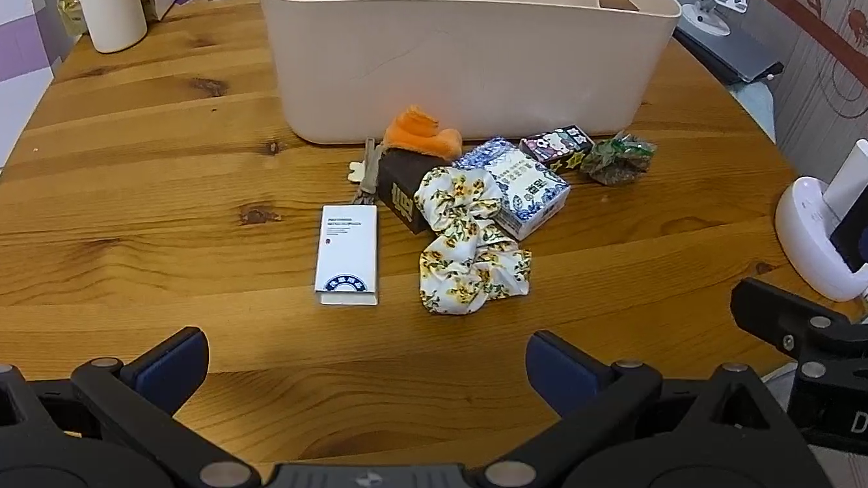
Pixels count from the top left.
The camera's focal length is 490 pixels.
Toward which side of the frame must the green packet be moved to get to the beige plastic bin at column 460, row 66? Say left or right. Format: JSON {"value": "left"}
Determine if the blue-white box at column 525, row 186 sits right or left of the white card box at column 347, row 256 in the picture. Format: JSON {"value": "right"}
With the gripper camera view in mind, would the white card box at column 347, row 256 be narrower than 2 centimetres? Format: JSON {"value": false}
With the white card box at column 347, row 256 as the reference, is the small dark patterned box at column 557, row 145 to its left or right in the image? Format: JSON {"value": "right"}
Looking at the frame, which way is the beige plastic bin at column 460, row 66 from the floral scrunchie, up or down? Format: JSON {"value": "up"}
